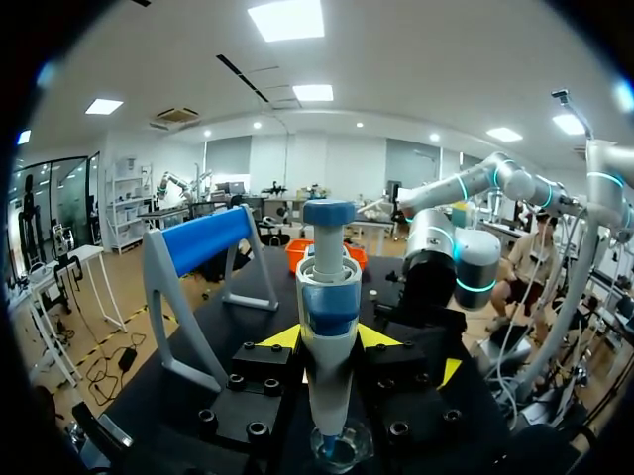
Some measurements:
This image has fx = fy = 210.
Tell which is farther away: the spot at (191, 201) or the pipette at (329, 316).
spot at (191, 201)

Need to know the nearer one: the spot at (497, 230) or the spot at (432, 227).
spot at (432, 227)

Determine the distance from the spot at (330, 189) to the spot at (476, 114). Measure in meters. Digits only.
3.97

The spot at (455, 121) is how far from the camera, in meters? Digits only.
2.97

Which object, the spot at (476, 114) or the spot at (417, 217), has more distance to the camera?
spot at (476, 114)

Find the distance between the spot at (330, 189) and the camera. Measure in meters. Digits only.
5.37

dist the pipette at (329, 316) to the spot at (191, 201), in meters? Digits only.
3.04

